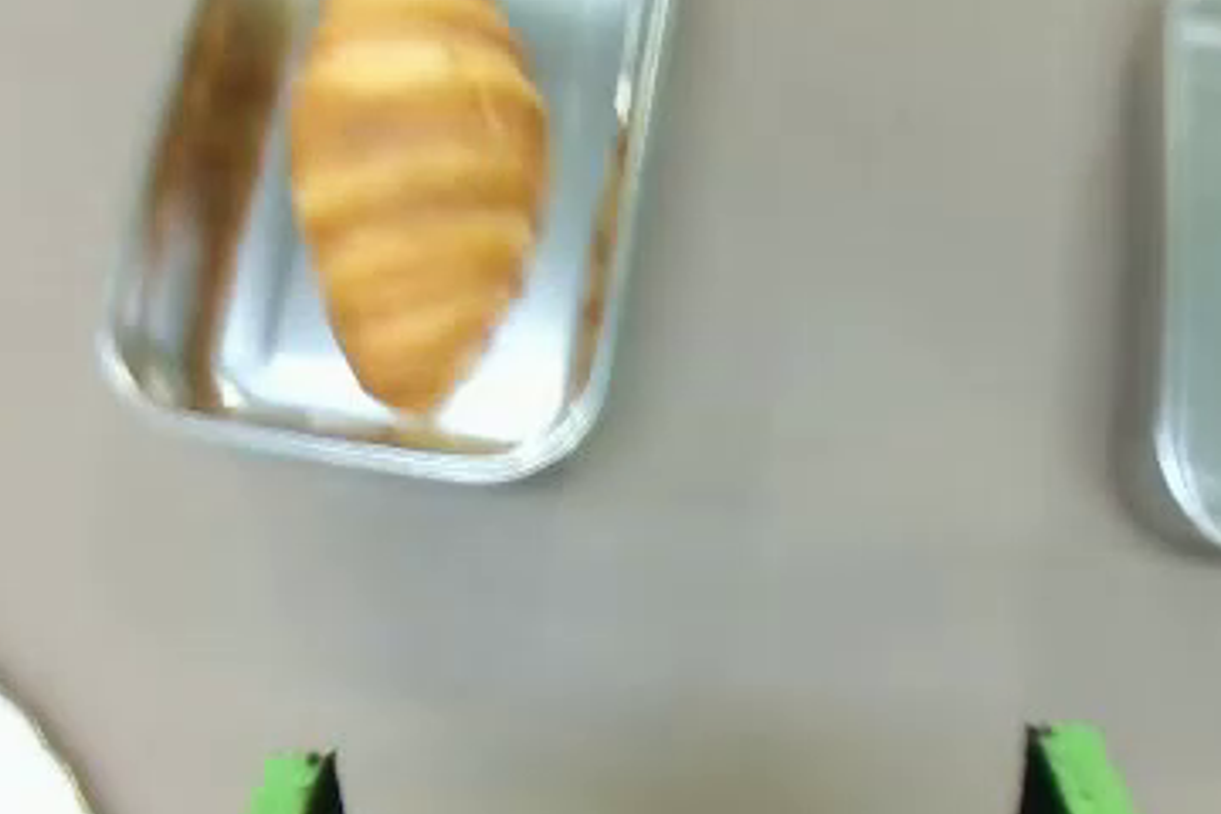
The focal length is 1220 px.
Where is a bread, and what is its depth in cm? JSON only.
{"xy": [418, 120], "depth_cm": 29.8}
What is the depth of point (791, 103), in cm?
34.6
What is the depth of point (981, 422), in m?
0.332
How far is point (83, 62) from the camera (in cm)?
35.4
